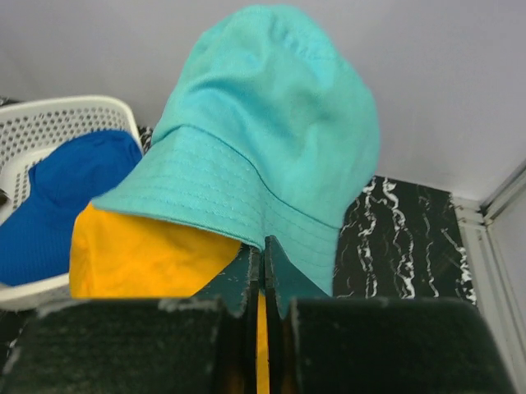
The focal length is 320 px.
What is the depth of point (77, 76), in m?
0.587
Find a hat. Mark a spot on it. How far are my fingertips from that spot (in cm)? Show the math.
Where the fingertips would meet: at (262, 242), depth ≈ 14.9 cm
Hat: at (88, 164), depth ≈ 42.2 cm
Forward = object depth - fingertip depth = 42.2 - 14.9 = 27.3 cm
Right of the fingertips ≈ -23.3 cm
Down from the fingertips ≈ -6.7 cm
Straight-line distance = sqrt(forward^2 + right^2 + down^2) = sqrt(27.3^2 + (-23.3)^2 + (-6.7)^2) = 36.5 cm
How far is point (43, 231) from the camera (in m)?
0.406
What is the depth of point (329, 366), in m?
0.030
